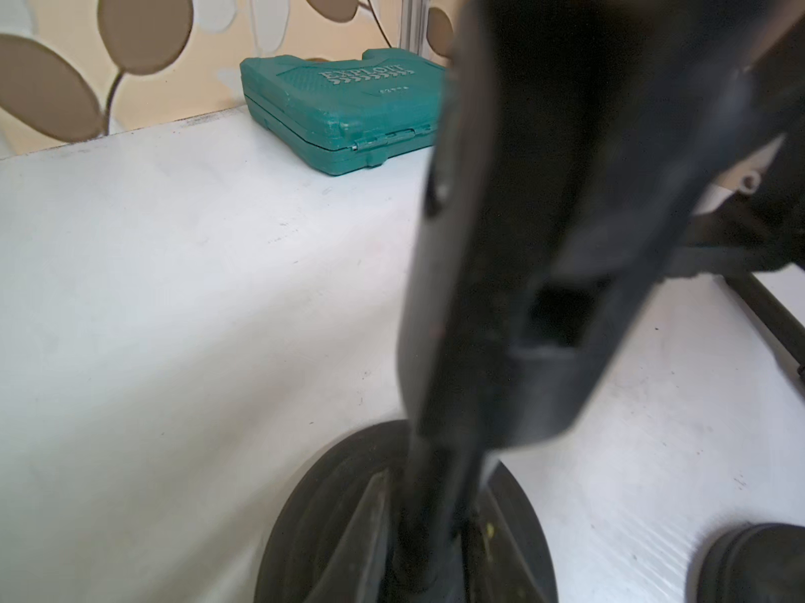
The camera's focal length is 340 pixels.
**Question:** Along the approach direction, how far must the gripper still advance to reach the green tool case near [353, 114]?
**Answer:** About 11.4 in

**Question:** Quick one: lateral offset from the jaws to the green tool case?
**Answer:** 2.7 in to the left

**Question:** camera image wise should i go up or down to be aiming at the green tool case
**Answer:** Up

